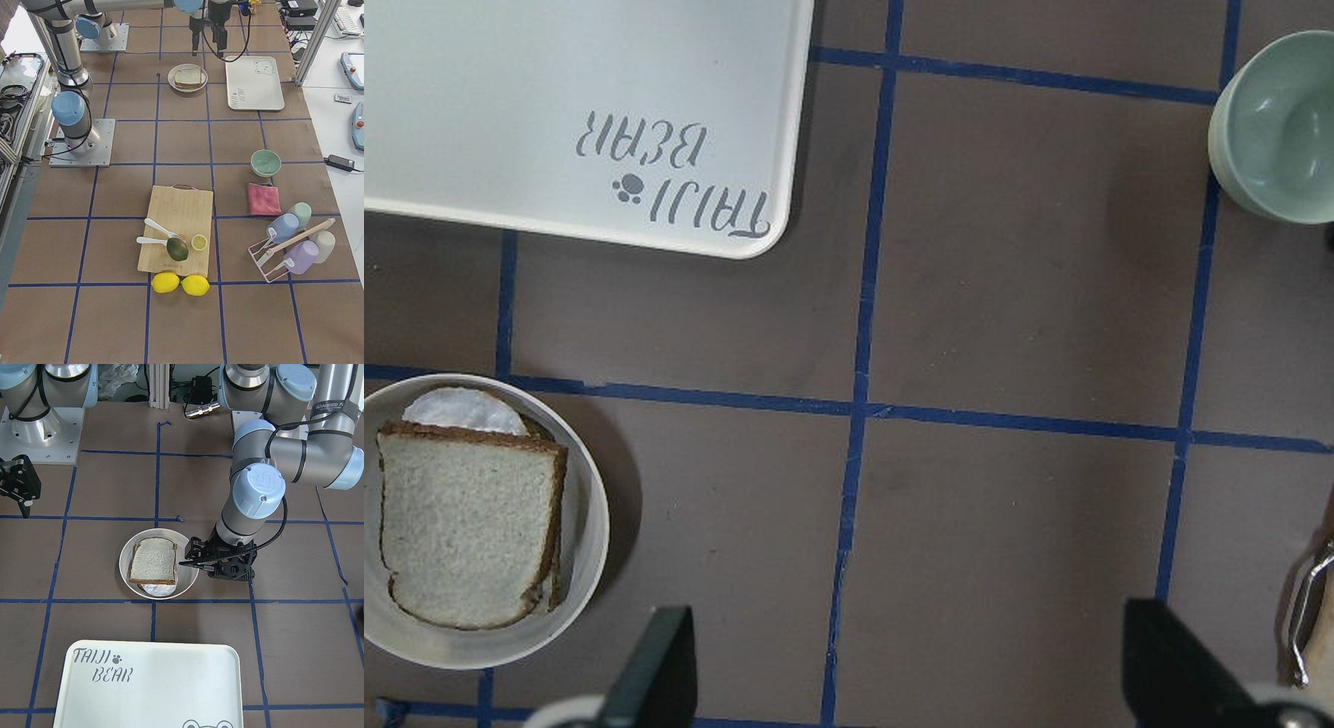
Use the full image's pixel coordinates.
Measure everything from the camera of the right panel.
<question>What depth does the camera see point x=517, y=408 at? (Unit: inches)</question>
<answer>Approx. 18.7in</answer>
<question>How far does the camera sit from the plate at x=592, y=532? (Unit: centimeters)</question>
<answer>Approx. 49.0cm</answer>
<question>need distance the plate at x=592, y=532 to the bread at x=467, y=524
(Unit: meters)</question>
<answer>Approx. 0.079m</answer>
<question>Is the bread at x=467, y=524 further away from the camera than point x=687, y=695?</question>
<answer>Yes</answer>
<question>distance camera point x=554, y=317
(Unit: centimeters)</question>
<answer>Approx. 48.1cm</answer>
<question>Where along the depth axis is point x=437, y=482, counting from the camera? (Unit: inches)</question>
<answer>Approx. 17.6in</answer>
